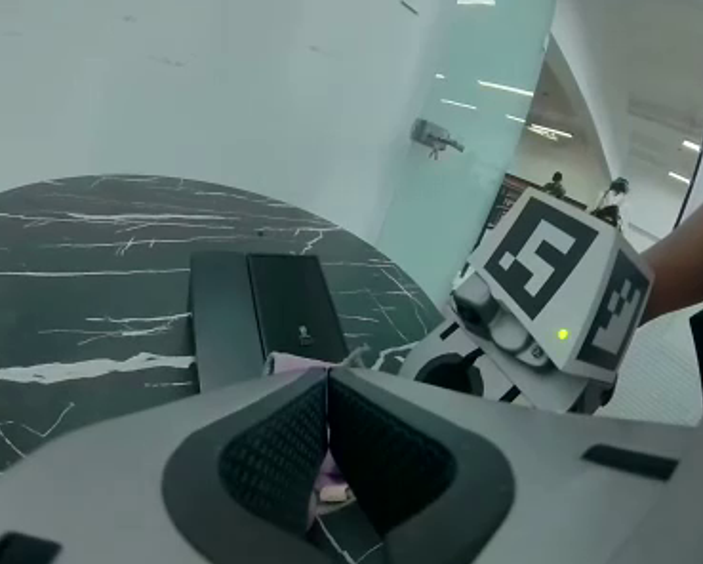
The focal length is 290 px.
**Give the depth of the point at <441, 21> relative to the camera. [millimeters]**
~780mm

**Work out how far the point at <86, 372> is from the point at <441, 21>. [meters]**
~1.309m

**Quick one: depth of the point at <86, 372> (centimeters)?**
~18.3cm

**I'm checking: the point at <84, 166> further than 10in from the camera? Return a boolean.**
true

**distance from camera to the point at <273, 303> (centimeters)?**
~22.5cm

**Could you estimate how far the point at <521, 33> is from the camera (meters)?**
~0.983m

